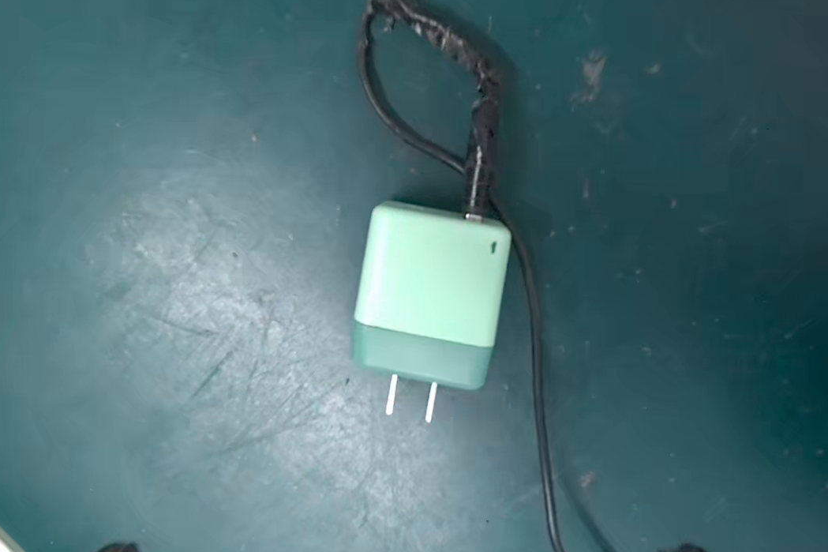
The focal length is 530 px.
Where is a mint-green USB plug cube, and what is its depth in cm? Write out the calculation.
Position in the image: (434, 256)
Opposite edges: (415, 379), (444, 211)
Apparent size = √((444 - 415)² + (379 - 211)²) = 170 px
Actual size ≈ 4.7 cm
Depth = focal length × actual size / apparent size = 530 × 4.7 / 170 = 14.7 cm
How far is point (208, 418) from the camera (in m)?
0.19
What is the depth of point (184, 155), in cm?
17.8
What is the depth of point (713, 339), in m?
0.17
